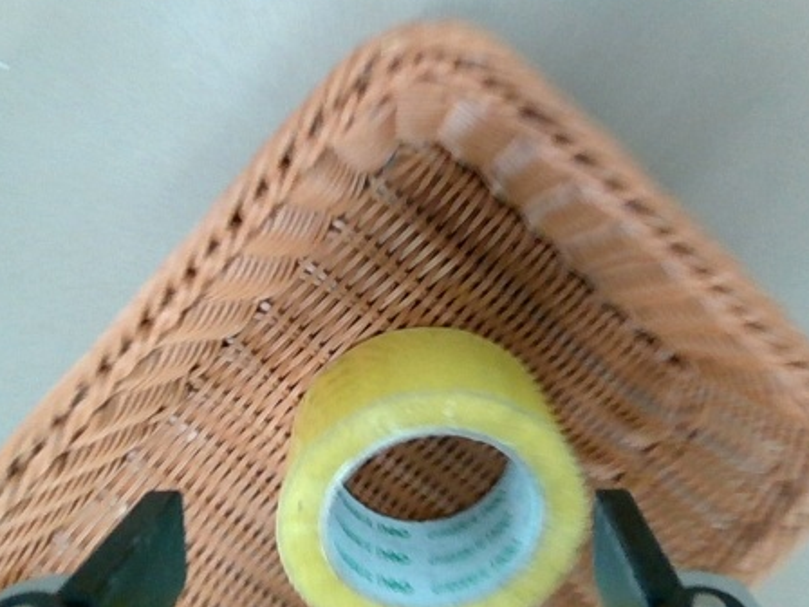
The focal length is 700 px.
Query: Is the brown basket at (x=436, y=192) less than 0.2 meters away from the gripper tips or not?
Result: yes
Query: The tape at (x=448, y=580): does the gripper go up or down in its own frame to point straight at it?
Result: down
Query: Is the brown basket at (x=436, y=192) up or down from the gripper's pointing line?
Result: up
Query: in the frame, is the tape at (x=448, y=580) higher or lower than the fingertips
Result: lower
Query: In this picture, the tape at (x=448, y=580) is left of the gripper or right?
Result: right
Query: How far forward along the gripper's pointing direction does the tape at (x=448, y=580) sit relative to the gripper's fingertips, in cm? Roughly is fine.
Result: roughly 10 centimeters
